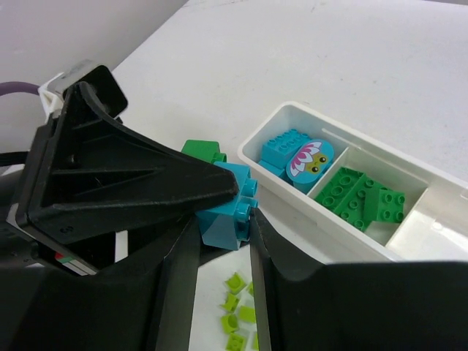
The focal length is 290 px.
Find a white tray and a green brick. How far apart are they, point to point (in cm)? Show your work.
White tray: at (433, 230), depth ≈ 28.9 cm
Green brick: at (384, 204), depth ≈ 27.8 cm
Gap across the image ≈ 6.2 cm
Depth gap = 28.9 − 27.8 = 1.1 cm
Straight-line distance = √(gap across the image² + depth gap²) = √(6.2² + 1.1²) = 6.3 cm
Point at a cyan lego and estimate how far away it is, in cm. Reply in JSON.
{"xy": [278, 150], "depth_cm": 32.3}
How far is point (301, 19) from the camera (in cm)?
51.5
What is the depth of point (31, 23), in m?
0.504
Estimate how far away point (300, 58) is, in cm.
46.5
